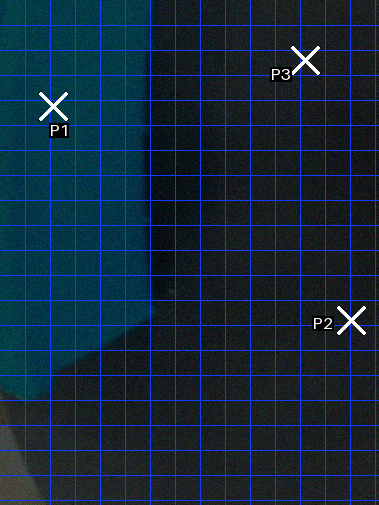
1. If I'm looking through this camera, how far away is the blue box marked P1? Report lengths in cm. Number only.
9.5
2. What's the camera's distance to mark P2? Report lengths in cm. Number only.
11.5
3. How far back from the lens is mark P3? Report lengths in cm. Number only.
10.7
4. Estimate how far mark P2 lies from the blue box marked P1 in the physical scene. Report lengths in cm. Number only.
11.4
